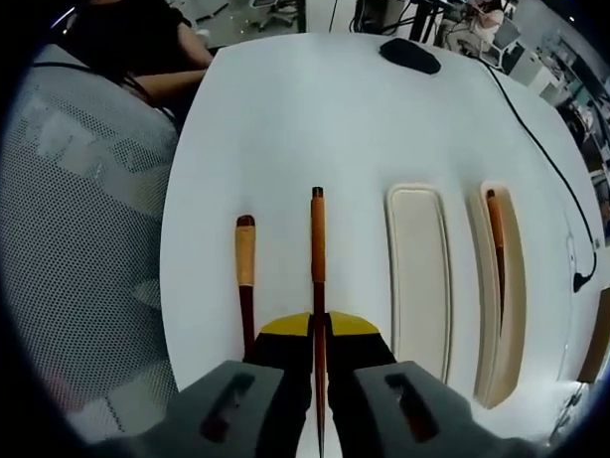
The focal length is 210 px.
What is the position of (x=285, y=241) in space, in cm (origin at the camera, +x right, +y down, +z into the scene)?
(-1.5, 1.0, 16.3)

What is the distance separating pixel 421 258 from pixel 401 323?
5.5 cm

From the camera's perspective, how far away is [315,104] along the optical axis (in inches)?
7.91

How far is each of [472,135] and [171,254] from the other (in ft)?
1.20

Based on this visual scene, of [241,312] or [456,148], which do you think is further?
[456,148]

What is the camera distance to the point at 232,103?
21.1 centimetres

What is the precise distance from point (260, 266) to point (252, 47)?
36.3cm

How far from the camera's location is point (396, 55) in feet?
0.70

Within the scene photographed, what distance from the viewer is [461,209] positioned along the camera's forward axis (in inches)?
6.29

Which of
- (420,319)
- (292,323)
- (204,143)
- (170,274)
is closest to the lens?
(292,323)

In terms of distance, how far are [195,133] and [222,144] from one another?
1.91 inches

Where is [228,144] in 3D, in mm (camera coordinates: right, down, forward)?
(-79, -85, 193)

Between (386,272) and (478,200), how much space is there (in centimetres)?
12.4

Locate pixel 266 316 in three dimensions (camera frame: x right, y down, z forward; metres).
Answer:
(-0.029, 0.067, 0.148)

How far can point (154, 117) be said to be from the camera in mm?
199

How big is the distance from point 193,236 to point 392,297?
17.5 cm

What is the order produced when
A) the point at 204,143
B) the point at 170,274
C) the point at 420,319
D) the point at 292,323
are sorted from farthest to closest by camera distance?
1. the point at 204,143
2. the point at 170,274
3. the point at 420,319
4. the point at 292,323

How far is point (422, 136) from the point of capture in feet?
0.60

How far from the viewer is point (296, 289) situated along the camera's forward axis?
0.15 meters

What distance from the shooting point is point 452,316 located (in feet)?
0.45

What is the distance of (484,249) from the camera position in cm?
14.3

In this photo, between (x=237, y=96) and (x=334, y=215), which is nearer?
(x=334, y=215)

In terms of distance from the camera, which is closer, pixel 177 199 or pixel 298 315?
pixel 298 315
